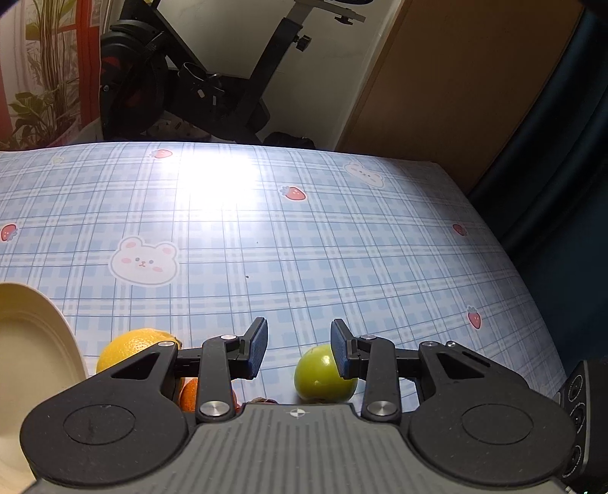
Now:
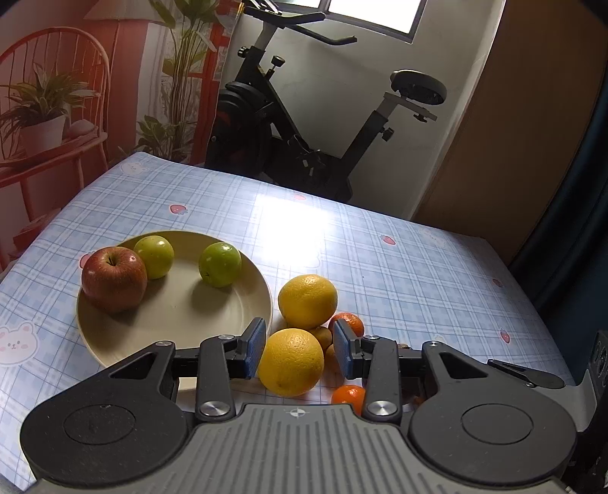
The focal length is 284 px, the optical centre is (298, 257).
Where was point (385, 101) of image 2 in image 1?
[296, 5]
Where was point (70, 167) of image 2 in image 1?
out of view
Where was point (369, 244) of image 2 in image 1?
[262, 208]
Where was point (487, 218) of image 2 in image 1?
[439, 137]
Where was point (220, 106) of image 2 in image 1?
[105, 52]
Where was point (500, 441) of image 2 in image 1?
on the gripper
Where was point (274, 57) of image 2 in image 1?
out of view
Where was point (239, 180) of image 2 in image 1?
[86, 152]
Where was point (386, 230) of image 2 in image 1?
[292, 177]
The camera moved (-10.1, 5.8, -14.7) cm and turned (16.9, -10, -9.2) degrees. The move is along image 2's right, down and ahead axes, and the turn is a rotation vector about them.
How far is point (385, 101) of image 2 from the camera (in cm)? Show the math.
In image 1: (296, 5)
Lens distortion: too large to triangulate
Estimated depth ≈ 84.6 cm
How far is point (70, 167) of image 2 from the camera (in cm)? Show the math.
In image 1: out of view, so can't triangulate
Estimated depth ≈ 57.4 cm
